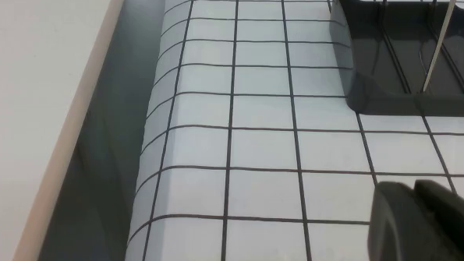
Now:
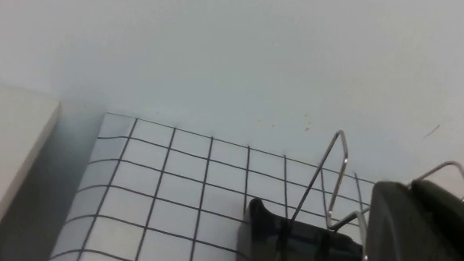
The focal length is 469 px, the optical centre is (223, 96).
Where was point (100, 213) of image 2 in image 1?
[188, 38]
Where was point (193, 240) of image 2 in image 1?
[285, 42]
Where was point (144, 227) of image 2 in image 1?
[233, 41]
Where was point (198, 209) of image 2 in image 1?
[282, 20]
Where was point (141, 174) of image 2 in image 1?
[217, 6]
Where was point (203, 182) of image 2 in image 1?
[281, 1]
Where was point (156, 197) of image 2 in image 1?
[237, 19]
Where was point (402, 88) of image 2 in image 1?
out of view
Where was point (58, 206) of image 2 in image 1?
[151, 88]
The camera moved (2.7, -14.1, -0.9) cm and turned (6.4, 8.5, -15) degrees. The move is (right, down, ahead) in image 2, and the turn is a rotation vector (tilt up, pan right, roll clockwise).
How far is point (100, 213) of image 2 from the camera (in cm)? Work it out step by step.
Match in image 1: (188, 38)
Lens distortion: small
With the camera's turn undone = (188, 38) rotated by (-6.4, -8.5, 15) degrees = (128, 73)
Parallax in y = 73 - 213 = -140 px
Pixels from centre = 73 - 96 = -23 px
Depth = (focal length · move down - pixels from centre · move ahead) / parallax = (469 · (-14.1) - (-23) · (-0.9)) / (-140) = (-6612.9 - 20.7) / (-140) = -6633.6 / (-140) = 47.4 cm
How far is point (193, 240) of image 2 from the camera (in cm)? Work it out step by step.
Match in image 1: (285, 42)
Lens distortion: small
With the camera's turn undone = (285, 42) rotated by (-6.4, -8.5, 15) degrees = (221, 103)
Parallax in y = 103 - 240 = -137 px
Pixels from centre = 103 - 96 = 7 px
Depth = (focal length · move down - pixels from centre · move ahead) / parallax = (469 · (-14.1) - 7 · (-0.9)) / (-137) = (-6612.9 - (-6.3)) / (-137) = -6606.6 / (-137) = 48.2 cm
